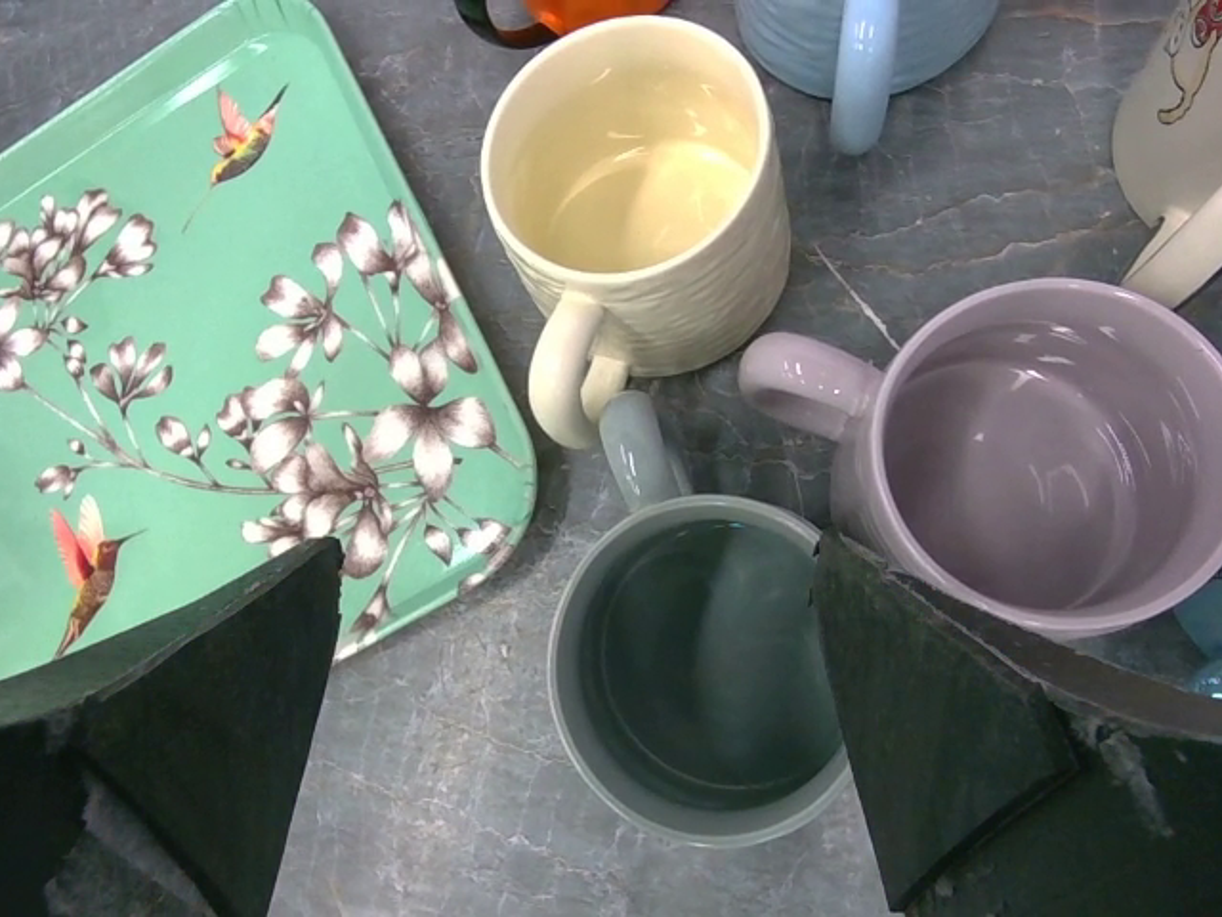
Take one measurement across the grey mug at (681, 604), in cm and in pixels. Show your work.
Actual span ≈ 11.8 cm
Edges: (655, 415), (714, 844)
Span in the image = √((714 - 655)² + (844 - 415)²) = 433 px
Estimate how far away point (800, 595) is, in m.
0.293
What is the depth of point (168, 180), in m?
0.395
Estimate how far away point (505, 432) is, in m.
0.329
